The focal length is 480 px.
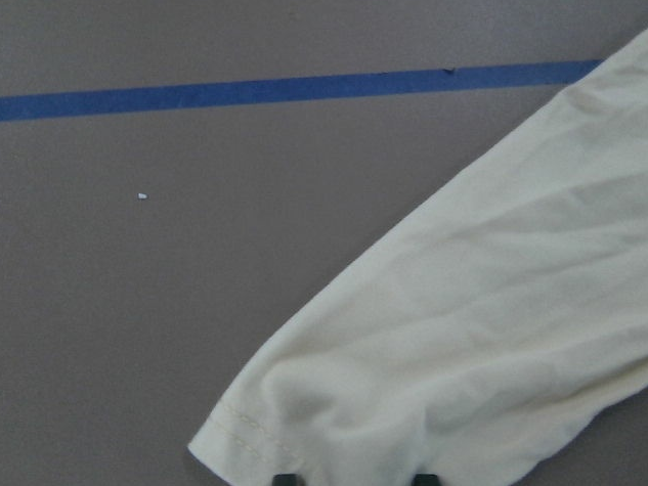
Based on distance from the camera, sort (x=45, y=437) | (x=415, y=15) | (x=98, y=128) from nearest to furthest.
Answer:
1. (x=45, y=437)
2. (x=98, y=128)
3. (x=415, y=15)

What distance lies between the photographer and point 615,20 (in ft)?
0.68

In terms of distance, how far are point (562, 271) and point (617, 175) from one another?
0.156ft

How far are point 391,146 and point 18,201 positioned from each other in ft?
0.45

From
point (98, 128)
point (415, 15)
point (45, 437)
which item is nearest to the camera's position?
point (45, 437)

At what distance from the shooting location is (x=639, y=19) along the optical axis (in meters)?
0.21

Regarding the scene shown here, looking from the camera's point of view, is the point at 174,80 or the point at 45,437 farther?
the point at 174,80

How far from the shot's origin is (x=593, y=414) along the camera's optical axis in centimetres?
16.4

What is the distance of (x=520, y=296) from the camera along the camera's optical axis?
0.567ft

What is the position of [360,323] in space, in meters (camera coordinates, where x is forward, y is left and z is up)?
(0.167, -0.013, -0.028)

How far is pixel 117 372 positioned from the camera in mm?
160

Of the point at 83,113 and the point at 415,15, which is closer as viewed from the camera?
the point at 83,113

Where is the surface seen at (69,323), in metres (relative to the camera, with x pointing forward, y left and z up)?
(0.162, 0.087, -0.028)

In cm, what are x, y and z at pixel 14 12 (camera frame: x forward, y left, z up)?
(18.5, 12.1, 9.0)

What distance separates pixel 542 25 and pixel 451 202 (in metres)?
0.09

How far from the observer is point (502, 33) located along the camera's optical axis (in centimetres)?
20.1

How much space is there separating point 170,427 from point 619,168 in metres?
0.19

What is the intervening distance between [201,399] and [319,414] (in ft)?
0.13

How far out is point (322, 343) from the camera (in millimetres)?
163

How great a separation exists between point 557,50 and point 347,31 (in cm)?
8.9

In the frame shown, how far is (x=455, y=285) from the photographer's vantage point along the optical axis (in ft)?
0.56

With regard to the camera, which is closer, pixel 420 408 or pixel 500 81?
pixel 420 408

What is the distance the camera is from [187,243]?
0.17 metres
